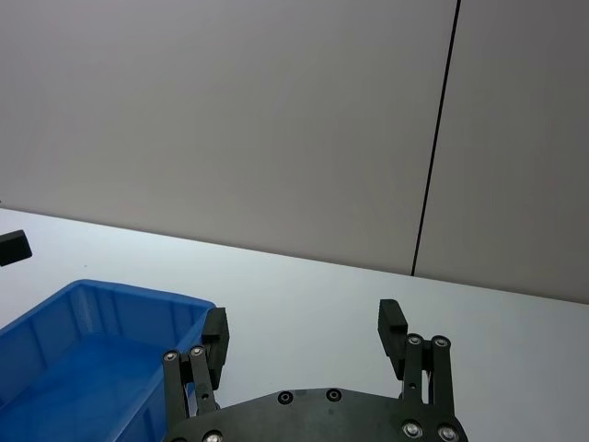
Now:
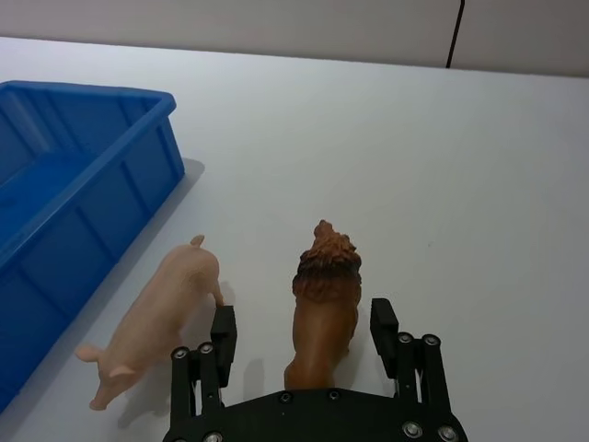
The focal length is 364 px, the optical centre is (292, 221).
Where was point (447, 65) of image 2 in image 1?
[412, 274]
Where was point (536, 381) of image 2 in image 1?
out of view
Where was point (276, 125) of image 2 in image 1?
[283, 319]
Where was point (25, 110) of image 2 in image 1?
[86, 302]
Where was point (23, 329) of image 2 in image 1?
out of view
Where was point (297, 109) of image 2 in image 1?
[299, 305]
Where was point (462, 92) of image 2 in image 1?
[425, 298]
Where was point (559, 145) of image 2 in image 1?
[500, 350]
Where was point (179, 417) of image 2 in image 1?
on the gripper
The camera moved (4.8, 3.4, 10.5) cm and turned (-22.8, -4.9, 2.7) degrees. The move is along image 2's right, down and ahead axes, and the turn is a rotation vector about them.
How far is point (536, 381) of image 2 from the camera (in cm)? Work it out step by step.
Match in image 1: out of view, so can't triangulate
Depth ≈ 18.9 cm
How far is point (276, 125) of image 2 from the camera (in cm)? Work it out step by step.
Match in image 1: (283, 319)
Lens distortion: small
Without the rotation = (283, 319) rotated by (22.8, 4.9, -2.7) degrees = (316, 171)
Disparity in y = 171 - 125 = 46 px
Pixels from centre = 171 - 221 = -50 px
Depth = (focal length × move down - pixels from centre × move ahead) / disparity = (364 × 3.4 - (-50) × 10.5) / 46 = (1237.6 - (-525)) / 46 = 1762.6 / 46 = 38.3 cm
